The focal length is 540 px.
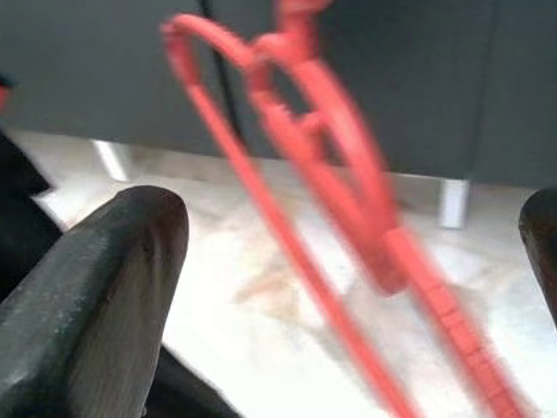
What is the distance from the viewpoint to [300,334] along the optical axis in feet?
3.102

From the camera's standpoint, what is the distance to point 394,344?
0.903 m

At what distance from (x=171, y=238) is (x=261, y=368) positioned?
2.840ft

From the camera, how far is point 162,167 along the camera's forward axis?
127.2 cm

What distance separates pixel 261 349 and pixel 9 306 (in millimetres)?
902

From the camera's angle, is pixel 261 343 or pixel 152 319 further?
pixel 261 343

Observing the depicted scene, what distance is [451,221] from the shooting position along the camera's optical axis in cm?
100.8

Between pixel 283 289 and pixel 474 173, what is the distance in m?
0.408

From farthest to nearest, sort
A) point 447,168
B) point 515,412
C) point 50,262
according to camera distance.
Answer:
point 447,168, point 515,412, point 50,262

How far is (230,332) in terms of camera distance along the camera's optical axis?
97.1 centimetres

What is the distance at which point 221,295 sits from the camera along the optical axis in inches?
40.33

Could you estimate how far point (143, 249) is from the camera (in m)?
0.080

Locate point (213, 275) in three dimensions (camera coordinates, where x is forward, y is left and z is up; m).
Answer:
(1.053, 0.123, -0.127)

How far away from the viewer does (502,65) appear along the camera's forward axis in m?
0.644

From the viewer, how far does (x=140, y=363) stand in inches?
3.16

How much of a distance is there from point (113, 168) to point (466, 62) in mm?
827

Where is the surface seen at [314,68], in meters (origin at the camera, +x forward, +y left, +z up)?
(0.143, -0.010, 0.038)

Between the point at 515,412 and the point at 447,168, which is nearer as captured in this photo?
the point at 515,412

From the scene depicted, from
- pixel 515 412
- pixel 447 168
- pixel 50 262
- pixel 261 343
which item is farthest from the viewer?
pixel 261 343

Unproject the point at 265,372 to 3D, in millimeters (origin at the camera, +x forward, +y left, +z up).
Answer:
(914, 21, -271)

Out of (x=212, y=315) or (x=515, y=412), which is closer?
(x=515, y=412)

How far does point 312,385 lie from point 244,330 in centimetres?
16.0
